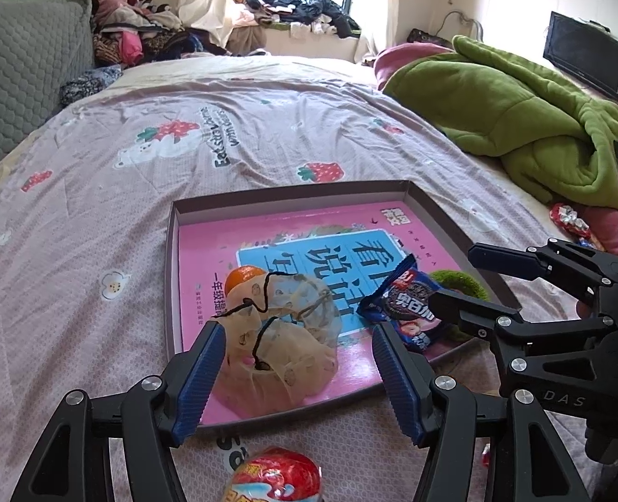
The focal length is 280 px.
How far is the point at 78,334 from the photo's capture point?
171 millimetres

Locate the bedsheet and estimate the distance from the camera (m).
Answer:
(75, 221), 0.260 m

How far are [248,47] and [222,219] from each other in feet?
8.27

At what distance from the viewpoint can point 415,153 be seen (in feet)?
1.63

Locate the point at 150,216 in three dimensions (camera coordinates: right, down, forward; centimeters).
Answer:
(-17.9, -3.9, 28.4)

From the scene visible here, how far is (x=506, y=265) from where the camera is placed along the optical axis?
0.16 meters

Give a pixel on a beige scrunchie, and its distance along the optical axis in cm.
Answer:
(281,346), 15.6 cm

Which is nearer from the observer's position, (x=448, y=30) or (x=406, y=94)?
(x=406, y=94)

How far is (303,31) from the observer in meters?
2.12

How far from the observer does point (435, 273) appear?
25.3 cm

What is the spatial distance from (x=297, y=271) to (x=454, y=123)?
644 millimetres

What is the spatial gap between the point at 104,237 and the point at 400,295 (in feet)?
0.99

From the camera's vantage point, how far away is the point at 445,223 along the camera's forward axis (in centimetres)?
31.6

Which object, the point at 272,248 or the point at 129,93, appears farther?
the point at 129,93

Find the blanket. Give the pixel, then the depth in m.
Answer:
(513, 120), 0.488 m

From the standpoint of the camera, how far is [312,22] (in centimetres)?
208.7

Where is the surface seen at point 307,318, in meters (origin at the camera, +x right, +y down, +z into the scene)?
(-0.001, 0.044, 0.185)

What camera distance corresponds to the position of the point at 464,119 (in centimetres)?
60.2

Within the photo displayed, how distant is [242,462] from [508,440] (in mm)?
156

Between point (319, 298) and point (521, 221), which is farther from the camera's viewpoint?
point (521, 221)
